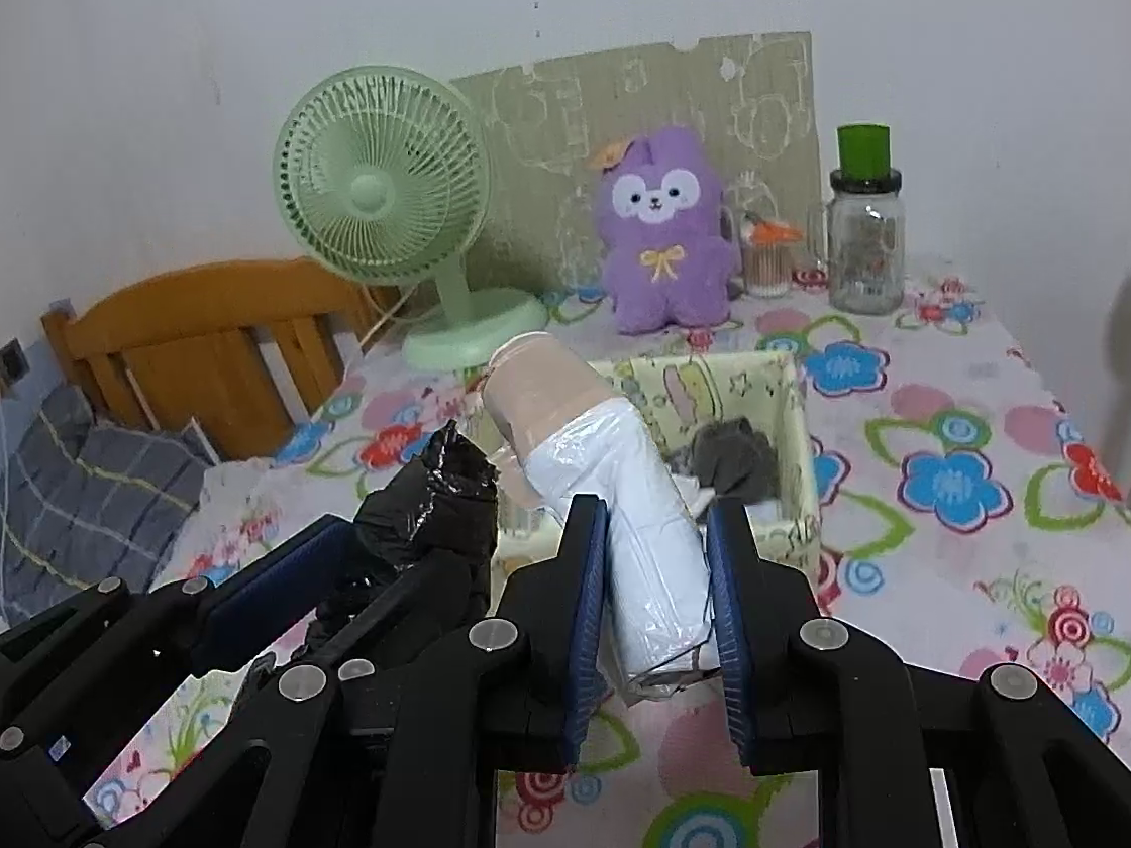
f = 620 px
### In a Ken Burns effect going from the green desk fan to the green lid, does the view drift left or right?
right

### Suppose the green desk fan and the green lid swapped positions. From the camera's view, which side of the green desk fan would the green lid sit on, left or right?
left

